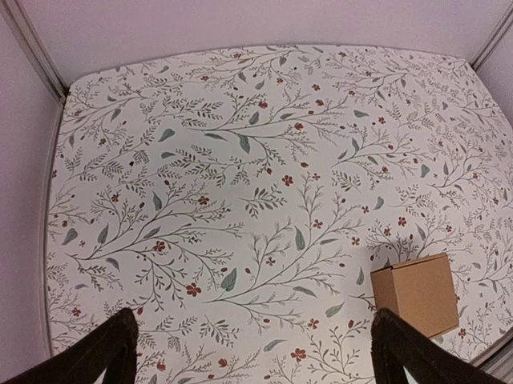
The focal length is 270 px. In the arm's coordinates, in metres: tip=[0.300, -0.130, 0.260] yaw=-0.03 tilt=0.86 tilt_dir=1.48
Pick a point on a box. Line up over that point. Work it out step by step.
Box: pixel (415, 290)
Going straight down, the gripper lands at: (240, 311)
Error right in the image ≈ 0.219 m
Error up in the image ≈ 0.013 m
Image right, in the arm's axes = (cos(yaw), sin(yaw)) = (cos(-0.03), sin(-0.03)) = (1.000, -0.030)
Image up, in the arm's axes = (-sin(yaw), cos(yaw)) = (0.030, 1.000)
Move = error right × image right + error up × image up = 0.219 × (1.000, -0.030) + 0.013 × (0.030, 1.000) = (0.219, 0.006) m
Goal = tip + move = (0.300, -0.130) + (0.219, 0.006) = (0.519, -0.124) m
Length of the move = √(0.219² + 0.006²) = 0.219 m
Lined up before the move (within 0.02 m)? 0.219 ≥ 0.02, so no
